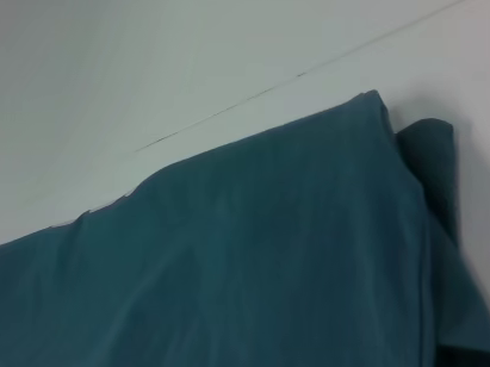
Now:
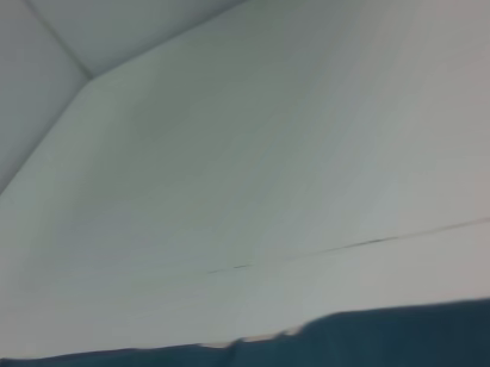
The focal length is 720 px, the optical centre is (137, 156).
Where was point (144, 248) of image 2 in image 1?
out of view
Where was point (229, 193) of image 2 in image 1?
[36, 119]
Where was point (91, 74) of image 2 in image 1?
out of view
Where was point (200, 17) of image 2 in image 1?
out of view
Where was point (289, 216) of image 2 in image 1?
[90, 129]
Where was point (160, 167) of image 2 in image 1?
out of view
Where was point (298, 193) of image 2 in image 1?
[97, 105]
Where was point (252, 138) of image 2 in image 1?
[52, 60]
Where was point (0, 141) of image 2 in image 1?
out of view
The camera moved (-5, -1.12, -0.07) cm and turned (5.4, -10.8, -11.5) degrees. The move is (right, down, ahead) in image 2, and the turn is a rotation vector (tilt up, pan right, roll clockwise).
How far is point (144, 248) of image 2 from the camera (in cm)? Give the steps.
In image 1: out of view, so can't triangulate
Estimated depth ≈ 68.7 cm
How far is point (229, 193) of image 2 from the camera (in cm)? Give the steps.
In image 1: (36, 119)
Lens distortion: small
Corrected for the turn = (36, 119) rotated by (-5.4, 10.8, 11.5) degrees = (174, 181)
Shift in x = 174 - 229 = -55 px
Pixels from centre = 174 - 137 = 37 px
Depth = (focal length · move right - pixels from centre · move ahead) / shift = (720 · (-5) - 37 · (-0.07)) / (-55) = (-3600 - (-2.59)) / (-55) = -3597.41 / (-55) = 65.4 cm
